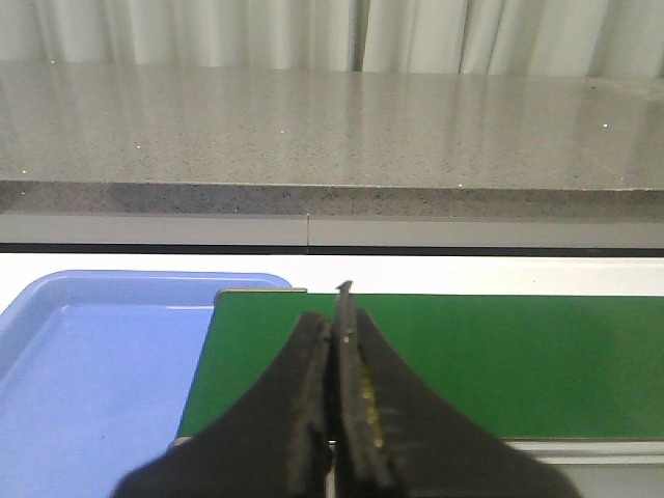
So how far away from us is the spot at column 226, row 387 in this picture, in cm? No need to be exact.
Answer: 35 cm
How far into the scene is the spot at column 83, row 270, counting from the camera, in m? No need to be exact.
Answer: 0.53 m
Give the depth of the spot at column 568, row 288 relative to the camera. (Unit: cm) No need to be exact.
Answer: 57 cm
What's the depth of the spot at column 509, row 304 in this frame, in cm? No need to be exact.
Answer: 43 cm
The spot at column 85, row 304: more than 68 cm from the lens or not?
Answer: no
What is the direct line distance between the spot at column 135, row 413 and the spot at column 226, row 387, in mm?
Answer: 108 mm
